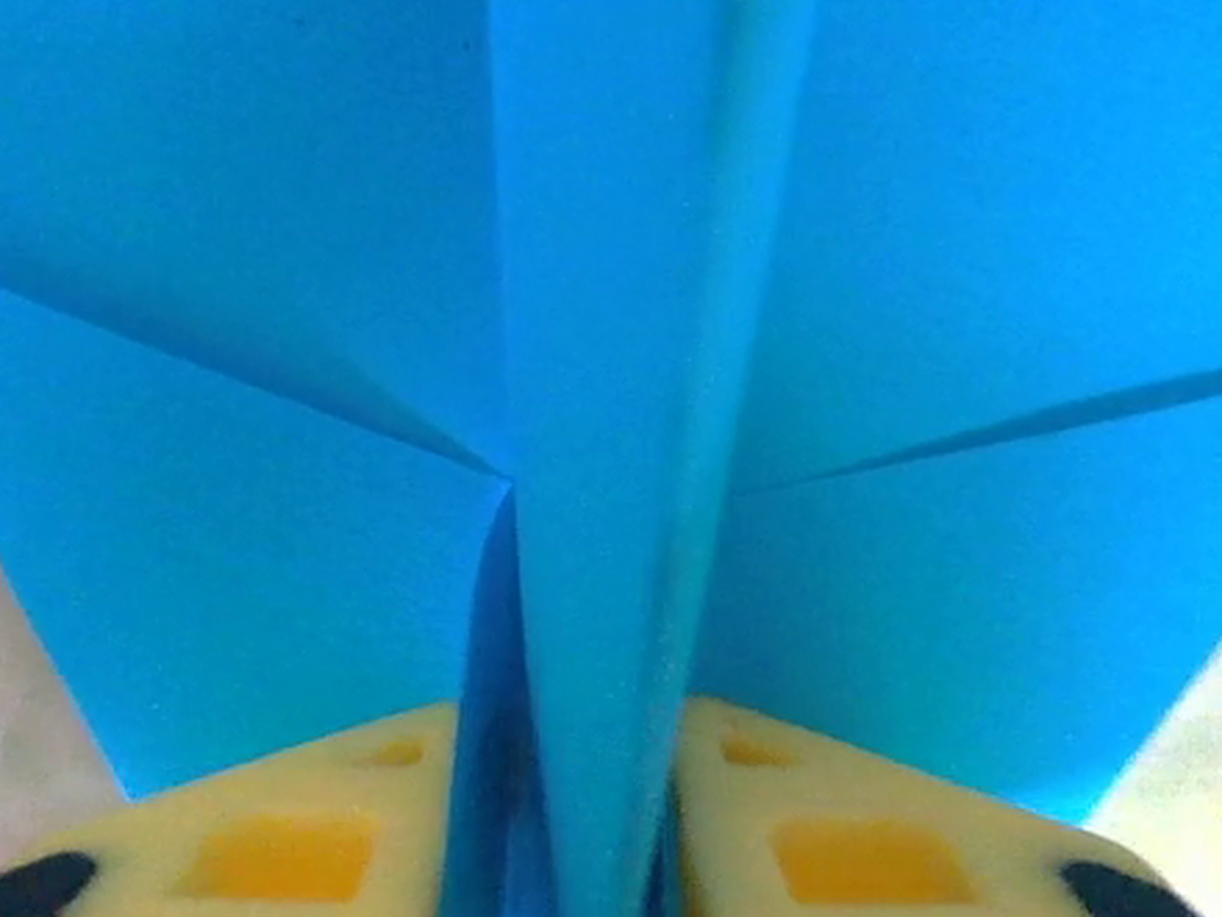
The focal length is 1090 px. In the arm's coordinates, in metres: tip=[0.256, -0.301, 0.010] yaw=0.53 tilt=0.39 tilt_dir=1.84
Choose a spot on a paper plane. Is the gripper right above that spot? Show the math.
Paper plane: pixel (226, 95)
Where the gripper would land: (570, 682)
Gap right in the image: about -0.027 m
Gap up in the image: about 0.049 m
Image right, in the arm's axes = (cos(yaw), sin(yaw)) = (cos(0.53), sin(0.53)) = (0.863, 0.506)
Image up, in the arm's axes = (-sin(yaw), cos(yaw)) = (-0.506, 0.863)
Move = gap right * image right + gap up * image up = -0.027 * (0.863, 0.506) + 0.049 * (-0.506, 0.863) = (-0.048, 0.029) m
Target = tip + move = (0.256, -0.301) + (-0.048, 0.029) = (0.208, -0.272) m
Length of the move = sqrt((-0.048)^2 + 0.029^2) = 0.056 m
Lined up (within 0.02 m)? 0.056 >= 0.02, so no
